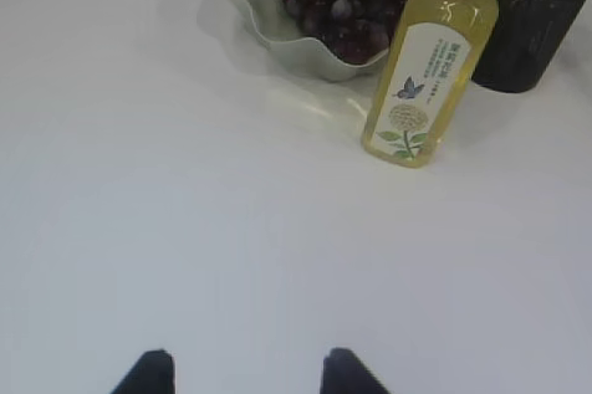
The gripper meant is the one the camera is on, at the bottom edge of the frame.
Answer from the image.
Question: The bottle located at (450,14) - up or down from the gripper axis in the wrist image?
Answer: up

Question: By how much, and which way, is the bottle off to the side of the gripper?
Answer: right by 13.5 cm

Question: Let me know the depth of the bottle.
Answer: 40.0 cm

